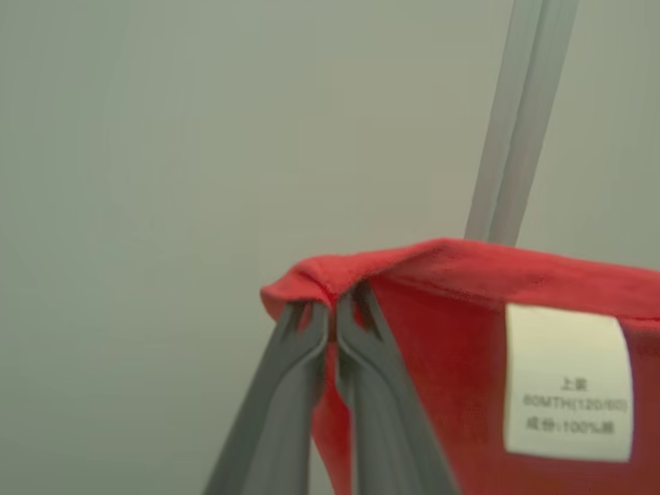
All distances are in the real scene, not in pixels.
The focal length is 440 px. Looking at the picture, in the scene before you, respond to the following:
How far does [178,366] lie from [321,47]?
14.10 inches

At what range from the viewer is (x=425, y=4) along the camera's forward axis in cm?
39.2

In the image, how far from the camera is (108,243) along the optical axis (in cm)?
42.1

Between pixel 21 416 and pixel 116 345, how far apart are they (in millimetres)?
147

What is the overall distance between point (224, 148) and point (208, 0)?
0.405ft

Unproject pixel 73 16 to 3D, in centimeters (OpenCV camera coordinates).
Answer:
(-21.3, -19.3, 35.4)

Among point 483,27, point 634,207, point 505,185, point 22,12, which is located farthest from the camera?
point 634,207

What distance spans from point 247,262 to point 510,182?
286mm

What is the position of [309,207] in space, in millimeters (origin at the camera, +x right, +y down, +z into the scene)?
(-20, -41, 438)

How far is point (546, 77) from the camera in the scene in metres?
0.43

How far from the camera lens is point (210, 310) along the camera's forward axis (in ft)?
1.51

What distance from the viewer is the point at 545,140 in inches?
18.13

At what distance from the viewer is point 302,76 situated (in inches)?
15.64

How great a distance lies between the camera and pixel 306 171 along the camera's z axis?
42.6 cm

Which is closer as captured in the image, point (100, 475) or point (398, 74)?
point (398, 74)

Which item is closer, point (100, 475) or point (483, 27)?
point (483, 27)

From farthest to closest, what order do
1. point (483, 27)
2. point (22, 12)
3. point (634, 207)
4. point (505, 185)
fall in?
point (634, 207)
point (505, 185)
point (483, 27)
point (22, 12)

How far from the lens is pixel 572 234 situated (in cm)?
50.4

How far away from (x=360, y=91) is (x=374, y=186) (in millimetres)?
91

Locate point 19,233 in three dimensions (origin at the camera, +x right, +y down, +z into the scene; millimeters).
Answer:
(-297, -14, 405)

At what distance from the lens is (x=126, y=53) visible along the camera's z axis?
0.37 meters

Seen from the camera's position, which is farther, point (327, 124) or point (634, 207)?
point (634, 207)

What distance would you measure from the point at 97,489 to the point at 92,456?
5.2cm
